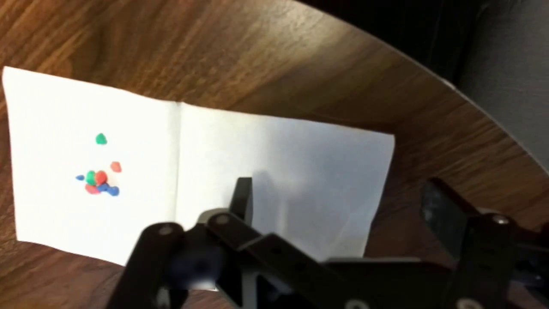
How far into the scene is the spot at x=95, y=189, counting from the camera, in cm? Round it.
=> 20
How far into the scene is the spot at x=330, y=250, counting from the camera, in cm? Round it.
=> 19
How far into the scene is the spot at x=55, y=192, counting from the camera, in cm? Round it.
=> 21
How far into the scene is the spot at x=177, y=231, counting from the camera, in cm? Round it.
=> 11
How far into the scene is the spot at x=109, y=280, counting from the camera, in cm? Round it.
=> 22
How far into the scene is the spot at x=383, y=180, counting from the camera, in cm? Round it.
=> 17
